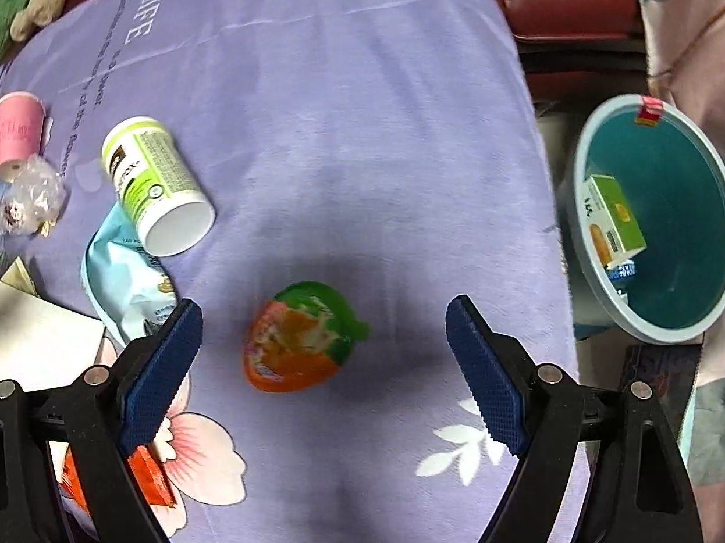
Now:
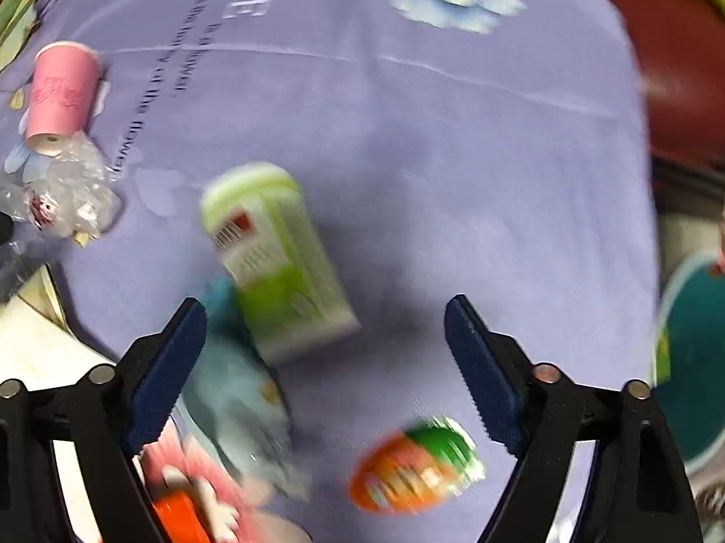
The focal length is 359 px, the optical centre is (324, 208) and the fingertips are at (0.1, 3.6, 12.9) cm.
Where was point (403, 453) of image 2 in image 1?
[272, 314]
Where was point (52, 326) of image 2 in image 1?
[25, 295]
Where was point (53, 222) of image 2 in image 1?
[21, 221]
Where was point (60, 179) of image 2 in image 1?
[22, 186]
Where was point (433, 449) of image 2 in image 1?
[293, 304]
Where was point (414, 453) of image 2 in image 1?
[277, 310]
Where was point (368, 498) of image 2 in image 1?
[257, 372]
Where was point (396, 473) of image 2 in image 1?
[266, 333]
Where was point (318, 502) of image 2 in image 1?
[228, 393]
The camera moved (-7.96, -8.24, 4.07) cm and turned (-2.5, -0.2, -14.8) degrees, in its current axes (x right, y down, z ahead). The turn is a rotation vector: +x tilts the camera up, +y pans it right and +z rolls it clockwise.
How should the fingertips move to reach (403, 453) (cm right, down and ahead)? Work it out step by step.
Same point in image 1: (272, 314)
Lens distortion: too large to triangulate
Depth ≈ 14.3 cm
Right of the camera ≈ 3.9 cm
Down from the camera ≈ 12.0 cm
Offset = (right, down, depth) - fingertips = (3.9, 12.0, 14.3) - (0.1, 3.6, 12.9) = (3.8, 8.4, 1.4) cm
Would the fingertips close on that exact spot? no
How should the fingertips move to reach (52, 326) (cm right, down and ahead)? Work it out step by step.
Same point in image 1: (25, 295)
Lens distortion: too large to triangulate
Depth ≈ 17.8 cm
Right of the camera ≈ -18.2 cm
Down from the camera ≈ 7.9 cm
Offset = (right, down, depth) - fingertips = (-18.2, 7.9, 17.8) - (0.1, 3.6, 12.9) = (-18.3, 4.3, 4.9) cm
Would the fingertips close on that exact spot? no
